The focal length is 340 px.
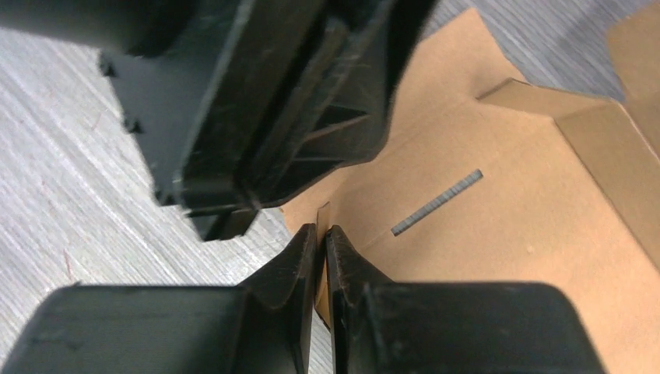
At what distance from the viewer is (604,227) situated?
154 mm

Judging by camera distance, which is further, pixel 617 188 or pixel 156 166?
pixel 617 188

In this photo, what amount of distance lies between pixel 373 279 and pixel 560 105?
121 millimetres

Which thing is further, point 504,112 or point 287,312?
point 504,112

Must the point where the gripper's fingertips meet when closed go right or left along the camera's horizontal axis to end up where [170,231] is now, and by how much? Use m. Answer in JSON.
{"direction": "left", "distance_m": 0.076}

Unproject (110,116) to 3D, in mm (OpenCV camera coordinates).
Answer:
(-110, -38, 169)

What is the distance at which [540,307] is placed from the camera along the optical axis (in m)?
0.03

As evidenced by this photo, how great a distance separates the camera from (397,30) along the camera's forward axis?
0.279ft

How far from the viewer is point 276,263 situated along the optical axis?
0.318ft

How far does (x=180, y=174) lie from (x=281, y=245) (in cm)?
11.5

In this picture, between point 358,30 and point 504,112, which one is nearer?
point 358,30

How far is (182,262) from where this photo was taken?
0.17 meters

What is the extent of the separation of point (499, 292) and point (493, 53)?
15.3 centimetres

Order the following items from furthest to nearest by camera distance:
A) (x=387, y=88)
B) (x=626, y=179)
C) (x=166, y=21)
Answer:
(x=626, y=179) → (x=387, y=88) → (x=166, y=21)

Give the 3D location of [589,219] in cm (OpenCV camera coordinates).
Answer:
(12.2, 1.3, 15.4)

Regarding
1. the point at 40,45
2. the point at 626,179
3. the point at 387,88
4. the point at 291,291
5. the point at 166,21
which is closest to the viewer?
the point at 166,21

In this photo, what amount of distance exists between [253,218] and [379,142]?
0.268ft

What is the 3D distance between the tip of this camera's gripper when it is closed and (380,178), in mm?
39

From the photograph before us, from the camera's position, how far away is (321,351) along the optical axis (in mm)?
167

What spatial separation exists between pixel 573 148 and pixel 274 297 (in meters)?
0.15

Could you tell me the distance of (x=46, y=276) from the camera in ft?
0.58

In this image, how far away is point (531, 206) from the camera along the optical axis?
15.5cm

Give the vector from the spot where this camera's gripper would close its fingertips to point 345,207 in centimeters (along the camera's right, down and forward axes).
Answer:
(1.2, -1.0, 1.3)

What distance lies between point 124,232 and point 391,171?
13.9cm

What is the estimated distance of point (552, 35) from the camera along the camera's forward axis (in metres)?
0.15

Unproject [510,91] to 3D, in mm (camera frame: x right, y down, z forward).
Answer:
(81, -44, 147)

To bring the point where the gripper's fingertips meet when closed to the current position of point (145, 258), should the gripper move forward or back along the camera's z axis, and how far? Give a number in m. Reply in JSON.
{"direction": "forward", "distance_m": 0.022}
